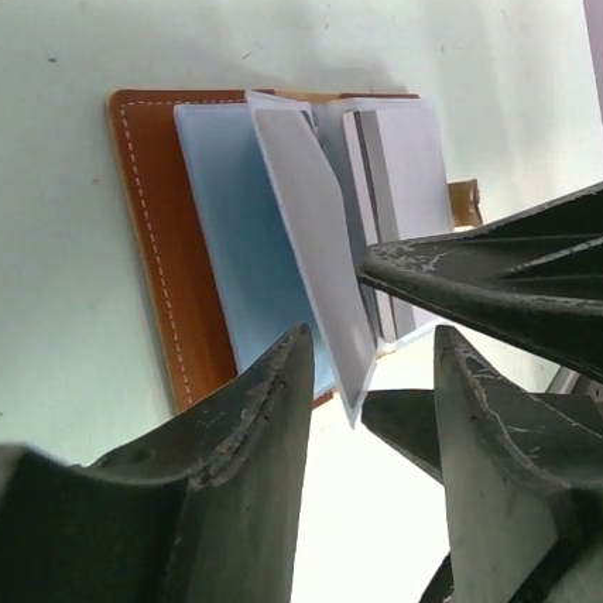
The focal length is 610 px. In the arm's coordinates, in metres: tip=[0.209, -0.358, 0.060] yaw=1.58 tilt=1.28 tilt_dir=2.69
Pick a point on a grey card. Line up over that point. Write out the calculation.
Grey card: at (311, 243)
Where the gripper would land: (372, 338)
Gap right in the image ≈ 0.007 m, after correcting for the viewing angle (in raw pixels, the point is left of the landing spot)
Gap up in the image ≈ 0.028 m
Image right, in the arm's axes = (cos(yaw), sin(yaw)) = (cos(1.58), sin(1.58)) = (-0.009, 1.000)
Image up, in the arm's axes = (-sin(yaw), cos(yaw)) = (-1.000, -0.009)
Move = gap right * image right + gap up * image up = 0.007 * (-0.009, 1.000) + 0.028 * (-1.000, -0.009) = (-0.028, 0.007) m
Target = tip + move = (0.209, -0.358) + (-0.028, 0.007) = (0.181, -0.351) m
Length of the move = sqrt((-0.028)^2 + 0.007^2) = 0.029 m
Lined up already (within 0.02 m)? 0.029 >= 0.02, so no
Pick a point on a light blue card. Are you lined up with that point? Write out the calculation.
Light blue card: at (235, 237)
Where the gripper would land: (372, 338)
Gap right in the image ≈ -0.003 m
Gap up in the image ≈ 0.030 m
Image right, in the arm's axes = (cos(yaw), sin(yaw)) = (cos(1.58), sin(1.58)) = (-0.009, 1.000)
Image up, in the arm's axes = (-sin(yaw), cos(yaw)) = (-1.000, -0.009)
Move = gap right * image right + gap up * image up = -0.003 * (-0.009, 1.000) + 0.030 * (-1.000, -0.009) = (-0.030, -0.003) m
Target = tip + move = (0.209, -0.358) + (-0.030, -0.003) = (0.179, -0.361) m
Length of the move = sqrt((-0.030)^2 + (-0.003)^2) = 0.030 m
Lined up (within 0.02 m)? 0.030 >= 0.02, so no
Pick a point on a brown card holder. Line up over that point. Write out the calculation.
Brown card holder: at (147, 228)
Where the gripper would land: (372, 338)
Gap right in the image ≈ -0.028 m
Gap up in the image ≈ 0.029 m
Image right, in the arm's axes = (cos(yaw), sin(yaw)) = (cos(1.58), sin(1.58)) = (-0.009, 1.000)
Image up, in the arm's axes = (-sin(yaw), cos(yaw)) = (-1.000, -0.009)
Move = gap right * image right + gap up * image up = -0.028 * (-0.009, 1.000) + 0.029 * (-1.000, -0.009) = (-0.029, -0.028) m
Target = tip + move = (0.209, -0.358) + (-0.029, -0.028) = (0.180, -0.386) m
Length of the move = sqrt((-0.029)^2 + (-0.028)^2) = 0.040 m
Lined up already (within 0.02 m)? 0.040 >= 0.02, so no
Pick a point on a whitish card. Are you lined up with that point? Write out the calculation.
Whitish card: at (413, 165)
Where the gripper would land: (372, 338)
Gap right in the image ≈ 0.077 m
Gap up in the image ≈ 0.070 m
Image right, in the arm's axes = (cos(yaw), sin(yaw)) = (cos(1.58), sin(1.58)) = (-0.009, 1.000)
Image up, in the arm's axes = (-sin(yaw), cos(yaw)) = (-1.000, -0.009)
Move = gap right * image right + gap up * image up = 0.077 * (-0.009, 1.000) + 0.070 * (-1.000, -0.009) = (-0.071, 0.076) m
Target = tip + move = (0.209, -0.358) + (-0.071, 0.076) = (0.138, -0.282) m
Length of the move = sqrt((-0.071)^2 + 0.076^2) = 0.104 m
Lined up (within 0.02 m)? 0.104 >= 0.02, so no
